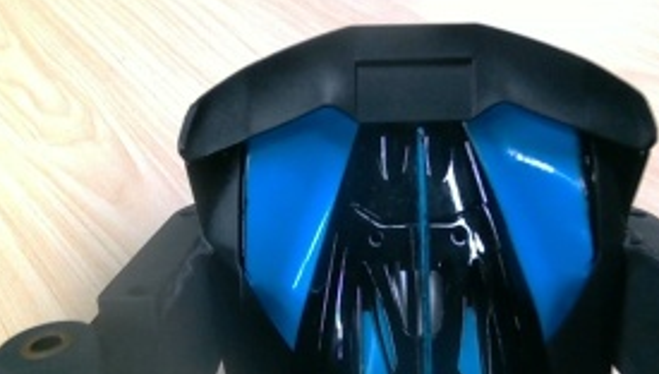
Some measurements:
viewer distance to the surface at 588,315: 7.1 cm
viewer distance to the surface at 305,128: 7.3 cm
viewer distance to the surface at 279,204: 7.4 cm
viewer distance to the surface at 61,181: 29.9 cm
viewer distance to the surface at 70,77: 34.7 cm
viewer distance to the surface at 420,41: 7.1 cm
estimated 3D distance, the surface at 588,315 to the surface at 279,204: 4.6 cm
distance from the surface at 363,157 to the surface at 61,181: 27.3 cm
